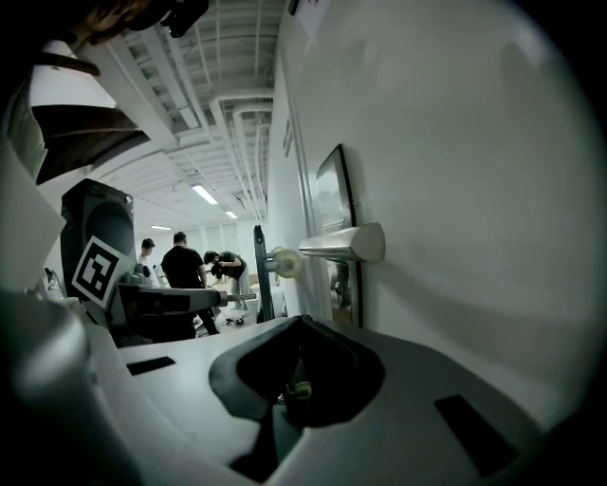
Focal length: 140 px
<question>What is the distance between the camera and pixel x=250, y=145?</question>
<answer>Roughly 1634mm</answer>
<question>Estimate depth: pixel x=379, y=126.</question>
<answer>Roughly 98mm</answer>
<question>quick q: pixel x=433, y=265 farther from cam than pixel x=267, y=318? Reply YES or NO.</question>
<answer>NO</answer>
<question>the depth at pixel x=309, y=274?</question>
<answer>Roughly 510mm</answer>
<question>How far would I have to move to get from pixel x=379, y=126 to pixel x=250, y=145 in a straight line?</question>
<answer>Roughly 2100mm</answer>
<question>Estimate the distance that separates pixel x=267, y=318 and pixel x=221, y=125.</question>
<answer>Roughly 1641mm</answer>
